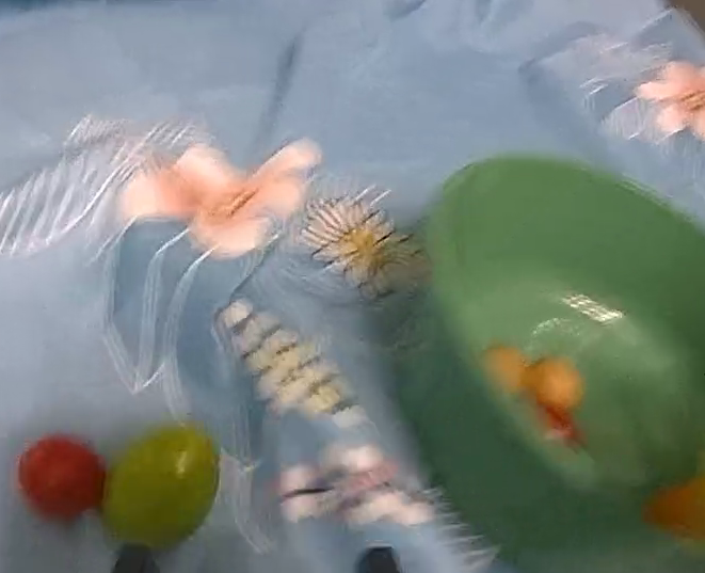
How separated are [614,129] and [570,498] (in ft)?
1.728

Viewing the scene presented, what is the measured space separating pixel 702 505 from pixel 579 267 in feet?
0.702

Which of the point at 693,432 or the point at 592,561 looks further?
the point at 693,432

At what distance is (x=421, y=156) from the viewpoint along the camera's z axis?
0.420 m

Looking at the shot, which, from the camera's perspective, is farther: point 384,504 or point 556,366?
point 556,366

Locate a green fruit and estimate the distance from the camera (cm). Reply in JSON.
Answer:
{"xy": [160, 486], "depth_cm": 17.4}

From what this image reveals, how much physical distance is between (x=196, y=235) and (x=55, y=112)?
0.541ft

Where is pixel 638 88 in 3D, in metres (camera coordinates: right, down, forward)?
(0.304, -0.218, 0.627)

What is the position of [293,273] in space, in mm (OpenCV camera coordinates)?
(-26, -6, 296)

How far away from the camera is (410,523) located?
184 millimetres

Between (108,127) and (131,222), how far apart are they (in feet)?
0.384

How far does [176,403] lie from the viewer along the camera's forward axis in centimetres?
23.3

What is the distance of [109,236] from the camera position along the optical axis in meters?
0.262

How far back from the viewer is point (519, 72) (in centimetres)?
63.0

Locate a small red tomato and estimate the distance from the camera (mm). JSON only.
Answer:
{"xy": [59, 475], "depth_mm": 178}

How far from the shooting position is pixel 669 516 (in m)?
0.141

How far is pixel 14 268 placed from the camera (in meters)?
0.245

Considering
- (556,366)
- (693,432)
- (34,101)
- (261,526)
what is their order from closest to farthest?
1. (261,526)
2. (556,366)
3. (693,432)
4. (34,101)

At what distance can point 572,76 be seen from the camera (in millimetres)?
628
